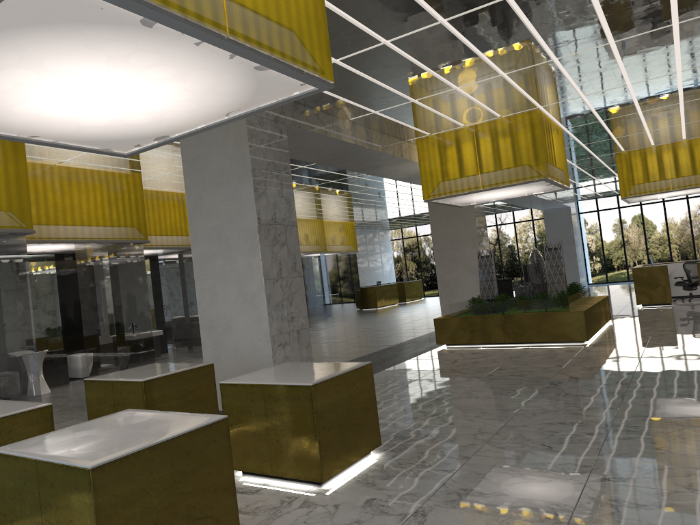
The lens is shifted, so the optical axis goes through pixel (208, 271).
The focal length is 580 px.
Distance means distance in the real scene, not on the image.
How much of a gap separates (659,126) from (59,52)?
20.7m

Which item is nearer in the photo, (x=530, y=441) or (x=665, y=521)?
(x=665, y=521)

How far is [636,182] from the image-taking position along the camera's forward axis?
2193 cm

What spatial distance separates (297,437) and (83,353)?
41.4 feet

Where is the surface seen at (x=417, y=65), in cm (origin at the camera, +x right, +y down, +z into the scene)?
(377, -369, 1049)

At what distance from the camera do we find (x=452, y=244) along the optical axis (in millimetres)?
21492

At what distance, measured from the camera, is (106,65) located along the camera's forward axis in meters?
4.70

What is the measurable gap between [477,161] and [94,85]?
13075 mm

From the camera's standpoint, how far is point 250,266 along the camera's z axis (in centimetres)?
1047

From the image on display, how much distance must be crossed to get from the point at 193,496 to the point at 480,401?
22.0 feet

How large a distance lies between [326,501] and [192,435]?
2057 mm

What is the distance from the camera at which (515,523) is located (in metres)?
4.99

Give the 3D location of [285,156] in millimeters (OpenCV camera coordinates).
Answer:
(1504, -2233, 11309)

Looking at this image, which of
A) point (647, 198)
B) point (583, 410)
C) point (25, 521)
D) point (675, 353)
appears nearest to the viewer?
point (25, 521)

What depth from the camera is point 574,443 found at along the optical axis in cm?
696

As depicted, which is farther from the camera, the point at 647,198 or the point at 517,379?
the point at 647,198

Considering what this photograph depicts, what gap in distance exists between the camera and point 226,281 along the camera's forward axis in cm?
1083

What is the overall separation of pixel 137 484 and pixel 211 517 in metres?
0.92

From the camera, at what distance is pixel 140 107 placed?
5.83m

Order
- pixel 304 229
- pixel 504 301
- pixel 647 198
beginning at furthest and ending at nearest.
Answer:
pixel 304 229 → pixel 647 198 → pixel 504 301

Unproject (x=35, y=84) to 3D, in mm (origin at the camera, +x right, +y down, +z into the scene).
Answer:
(-1460, -1584, 4942)

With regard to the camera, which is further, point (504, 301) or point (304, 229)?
point (304, 229)

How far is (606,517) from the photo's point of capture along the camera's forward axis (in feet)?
16.2
